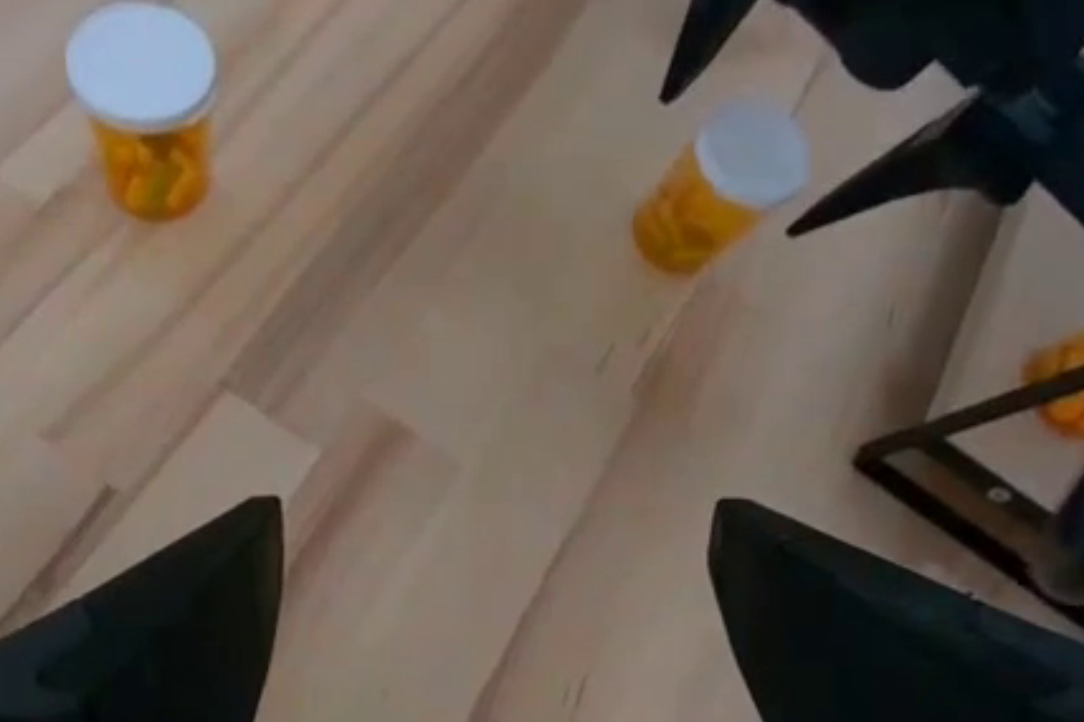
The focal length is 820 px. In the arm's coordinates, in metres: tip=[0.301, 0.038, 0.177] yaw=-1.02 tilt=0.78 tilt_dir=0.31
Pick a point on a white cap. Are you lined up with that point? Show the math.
White cap: at (140, 59)
Where the gripper would land, going straight down: (338, 666)
Offset right in the picture ≈ -0.081 m
Offset up in the picture ≈ 0.174 m
Picture right, in the arm's axes = (cos(yaw), sin(yaw)) = (cos(-1.02), sin(-1.02)) = (0.523, -0.852)
Picture up, in the arm's axes = (-sin(yaw), cos(yaw)) = (0.852, 0.523)
Move = offset right × picture right + offset up × picture up = -0.081 × (0.523, -0.852) + 0.174 × (0.852, 0.523) = (0.106, 0.160) m
Target = tip + move = (0.301, 0.038) + (0.106, 0.160) = (0.407, 0.198) m
Length of the move = √(0.106² + 0.160²) = 0.192 m
Lined up (within 0.02 m)? 0.192 ≥ 0.02, so no
